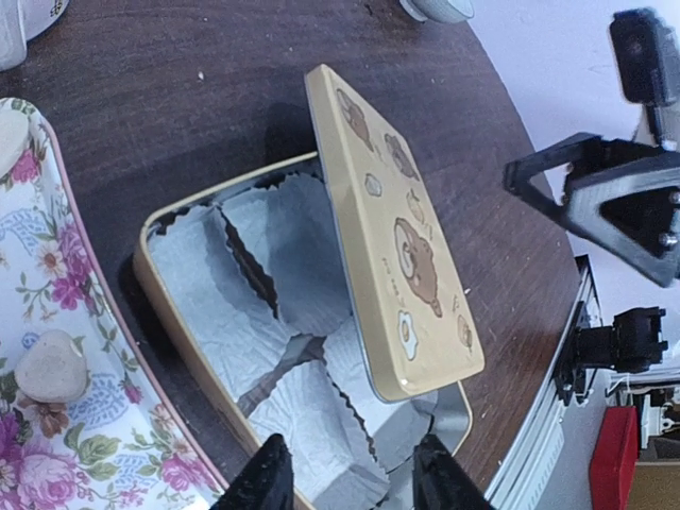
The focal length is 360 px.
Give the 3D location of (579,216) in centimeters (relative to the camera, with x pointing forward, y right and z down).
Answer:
(12.6, 9.6, -2.1)

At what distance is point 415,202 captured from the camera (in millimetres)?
230

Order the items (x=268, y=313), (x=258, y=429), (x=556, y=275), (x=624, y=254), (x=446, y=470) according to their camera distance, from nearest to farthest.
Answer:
(x=446, y=470) < (x=624, y=254) < (x=258, y=429) < (x=268, y=313) < (x=556, y=275)

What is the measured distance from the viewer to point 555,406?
409mm

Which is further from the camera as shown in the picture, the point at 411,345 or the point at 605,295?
the point at 605,295

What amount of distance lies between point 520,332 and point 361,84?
1.004 ft

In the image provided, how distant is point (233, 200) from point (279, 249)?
4.0 centimetres

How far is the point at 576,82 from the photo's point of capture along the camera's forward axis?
47.9 centimetres

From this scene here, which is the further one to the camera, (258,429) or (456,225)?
(456,225)

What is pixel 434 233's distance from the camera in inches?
9.32

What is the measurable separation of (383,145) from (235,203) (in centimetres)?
10.3

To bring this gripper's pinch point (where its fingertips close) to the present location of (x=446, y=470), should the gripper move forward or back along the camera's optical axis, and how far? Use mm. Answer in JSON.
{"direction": "back", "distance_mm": 22}

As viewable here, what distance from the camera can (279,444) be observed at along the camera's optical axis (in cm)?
8.6

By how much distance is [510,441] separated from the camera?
32.3cm

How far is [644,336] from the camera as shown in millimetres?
364

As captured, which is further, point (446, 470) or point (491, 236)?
point (491, 236)

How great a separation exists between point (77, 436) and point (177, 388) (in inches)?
2.18

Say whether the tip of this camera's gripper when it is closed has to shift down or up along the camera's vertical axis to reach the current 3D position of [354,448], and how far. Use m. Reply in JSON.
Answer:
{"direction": "down", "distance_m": 0.055}

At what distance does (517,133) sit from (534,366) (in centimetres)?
35.2

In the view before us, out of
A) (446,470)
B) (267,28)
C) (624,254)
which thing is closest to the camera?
(446,470)

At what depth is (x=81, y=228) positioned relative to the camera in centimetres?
12.4

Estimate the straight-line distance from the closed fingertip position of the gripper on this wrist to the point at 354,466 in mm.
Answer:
121

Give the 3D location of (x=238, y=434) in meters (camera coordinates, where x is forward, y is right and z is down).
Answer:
(0.145, -0.050, 0.076)

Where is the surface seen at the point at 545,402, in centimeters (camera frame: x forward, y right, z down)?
(39.1, 25.4, 17.5)

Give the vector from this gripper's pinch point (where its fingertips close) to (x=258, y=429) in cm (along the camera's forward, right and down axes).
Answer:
(6.7, -4.5, 2.8)

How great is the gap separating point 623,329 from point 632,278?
247 millimetres

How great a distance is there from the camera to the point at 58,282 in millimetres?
121
